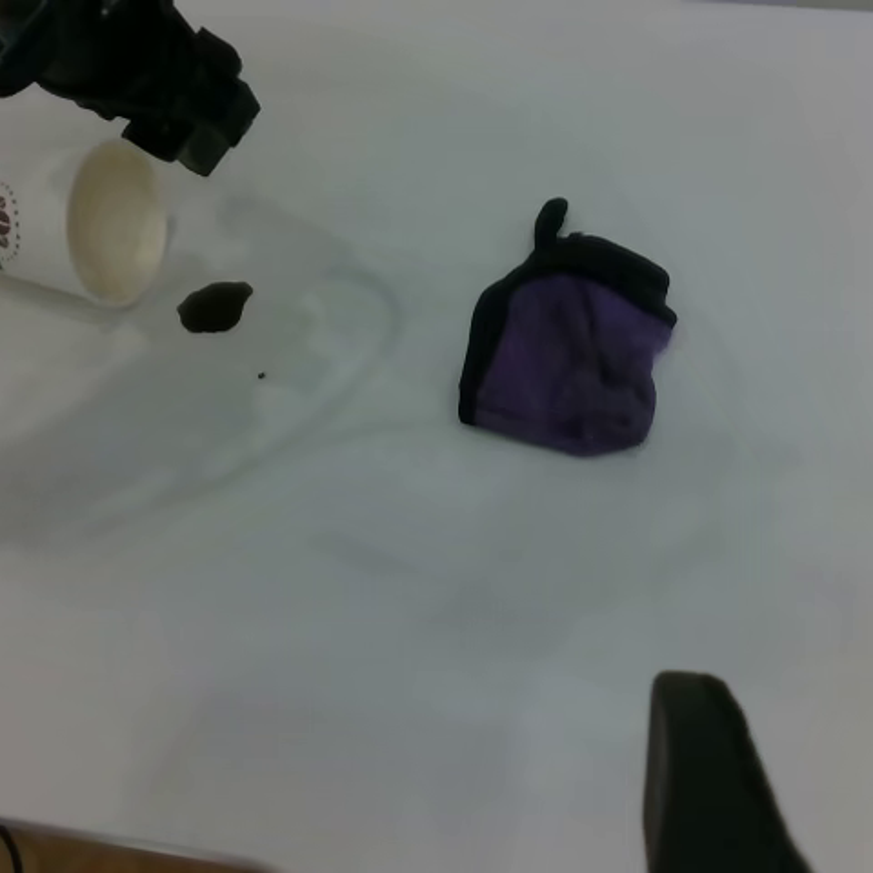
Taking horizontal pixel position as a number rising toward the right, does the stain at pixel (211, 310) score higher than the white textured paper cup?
yes
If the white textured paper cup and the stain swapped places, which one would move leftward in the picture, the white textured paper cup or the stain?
the stain
